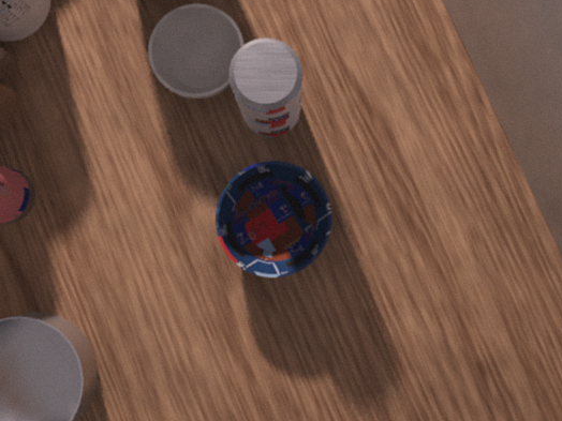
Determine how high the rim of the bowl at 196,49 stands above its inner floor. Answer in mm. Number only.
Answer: 29
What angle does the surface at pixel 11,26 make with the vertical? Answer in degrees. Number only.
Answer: 0
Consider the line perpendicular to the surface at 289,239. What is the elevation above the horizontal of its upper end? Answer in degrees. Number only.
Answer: 89
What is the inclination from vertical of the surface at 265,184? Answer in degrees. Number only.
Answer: 37
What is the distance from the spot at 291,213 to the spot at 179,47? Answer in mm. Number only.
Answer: 180
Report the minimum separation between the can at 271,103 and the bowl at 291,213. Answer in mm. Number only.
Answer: 27
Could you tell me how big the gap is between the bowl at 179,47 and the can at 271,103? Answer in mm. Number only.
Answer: 10
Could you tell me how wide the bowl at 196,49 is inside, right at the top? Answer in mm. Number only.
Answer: 76
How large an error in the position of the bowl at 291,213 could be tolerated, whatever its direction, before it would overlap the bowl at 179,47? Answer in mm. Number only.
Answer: 72
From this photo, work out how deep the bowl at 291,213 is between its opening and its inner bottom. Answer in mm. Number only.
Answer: 45
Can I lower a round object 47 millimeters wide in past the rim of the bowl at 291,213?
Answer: yep
